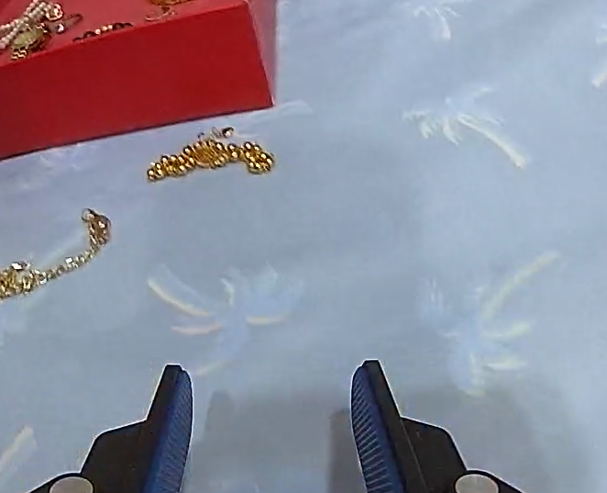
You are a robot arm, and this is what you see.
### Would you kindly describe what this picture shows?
A gripper with two blue-padded fingers is above a light blue patterned cloth, with gold-coloured jewelry lying on it and a red box holding more jewelry at the upper left.

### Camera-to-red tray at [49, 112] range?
9.1 inches, roughly.

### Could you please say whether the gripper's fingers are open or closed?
Open

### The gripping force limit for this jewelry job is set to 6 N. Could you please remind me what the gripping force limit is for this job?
The gripping force limit is 6 N.

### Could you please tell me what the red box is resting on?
A light blue patterned cloth

